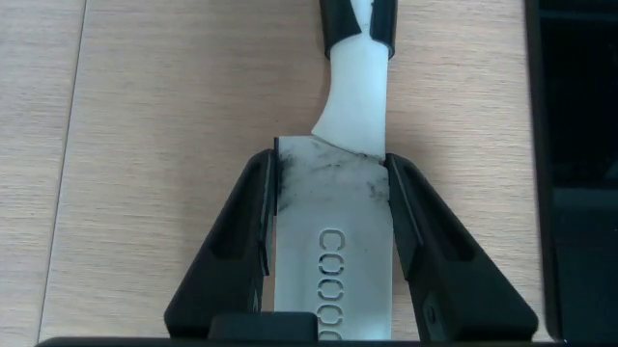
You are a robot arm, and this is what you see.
How far are the knife at pixel (352, 87) and the spot at pixel (269, 106) from each other? Use a full sentence. -> Taking depth into account, the knife at pixel (352, 87) and the spot at pixel (269, 106) are 42 millimetres apart.
I'd like the distance from the camera to the spot at pixel (572, 226). Use a full sentence. -> Measured from the camera, the spot at pixel (572, 226) is 142 millimetres away.
Say the depth of the knife at pixel (352, 87). Use a full sentence. -> The knife at pixel (352, 87) appears at a camera distance of 130 millimetres.
Length of the straight line joining the spot at pixel (266, 66) and the spot at pixel (328, 109)? Use a full sentence. -> The distance from the spot at pixel (266, 66) to the spot at pixel (328, 109) is 45 millimetres.
